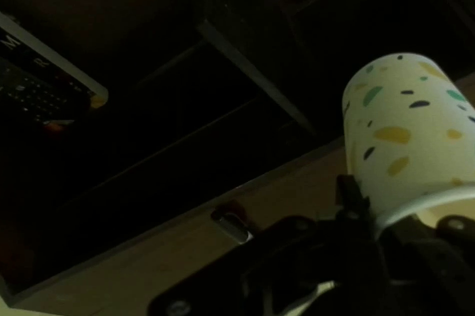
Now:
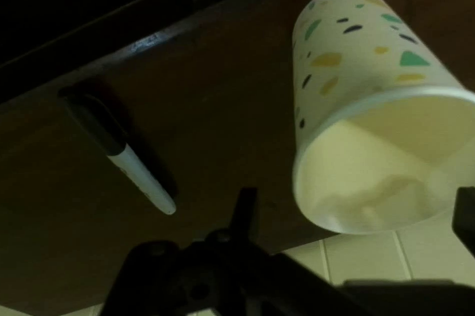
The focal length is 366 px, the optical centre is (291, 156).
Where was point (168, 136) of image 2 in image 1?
[272, 219]
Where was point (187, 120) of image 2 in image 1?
[286, 210]
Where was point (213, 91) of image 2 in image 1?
[305, 194]
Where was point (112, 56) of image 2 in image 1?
[242, 187]
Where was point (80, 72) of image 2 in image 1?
[221, 199]
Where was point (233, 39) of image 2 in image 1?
[320, 169]
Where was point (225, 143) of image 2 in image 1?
[310, 216]
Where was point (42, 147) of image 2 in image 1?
[191, 239]
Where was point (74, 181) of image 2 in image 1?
[207, 252]
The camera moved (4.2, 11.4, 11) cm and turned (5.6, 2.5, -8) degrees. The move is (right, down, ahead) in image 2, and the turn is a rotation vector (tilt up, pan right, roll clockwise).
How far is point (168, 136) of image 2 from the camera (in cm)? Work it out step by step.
Same point in image 1: (272, 219)
Lens distortion: small
Without the rotation = (272, 219) rotated by (-5.6, -2.5, 8) degrees = (244, 252)
Disparity in y = 252 − 136 = 116 px
Pixels from centre = 252 − 156 = 96 px
Depth = (focal length × move down − pixels from centre × move ahead) / disparity = (366 × 11.4 − 96 × 11) / 116 = (4172.4 − 1056) / 116 = 3116.4 / 116 = 26.9 cm
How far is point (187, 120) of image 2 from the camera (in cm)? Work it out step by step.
Same point in image 1: (286, 210)
Lens distortion: small
Without the rotation = (286, 210) rotated by (-5.6, -2.5, 8) degrees = (260, 245)
Disparity in y = 245 − 120 = 125 px
Pixels from centre = 245 − 156 = 89 px
Depth = (focal length × move down − pixels from centre × move ahead) / disparity = (366 × 11.4 − 89 × 11) / 125 = (4172.4 − 979) / 125 = 3193.4 / 125 = 25.5 cm
